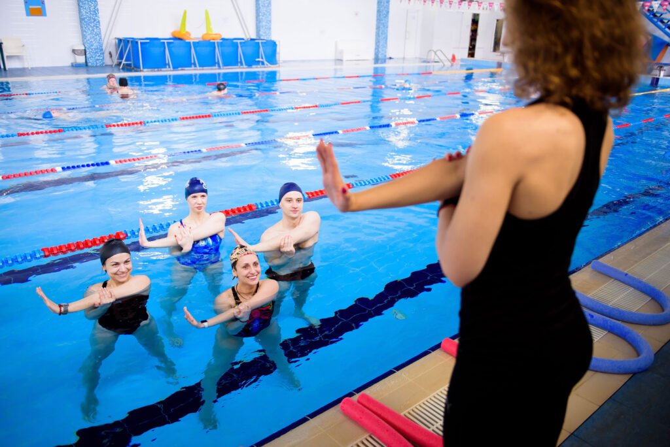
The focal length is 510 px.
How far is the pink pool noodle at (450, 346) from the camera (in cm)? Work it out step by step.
Opposite edges: (440, 343), (457, 351)
Real span ≈ 10.1 cm
Span in pixels = sqrt((457 - 440)^2 + (351 - 343)^2) = 19 px
Distance from the camera = focal length * real span / span in pixels = 510 * 10.1 / 19 = 271.1 cm
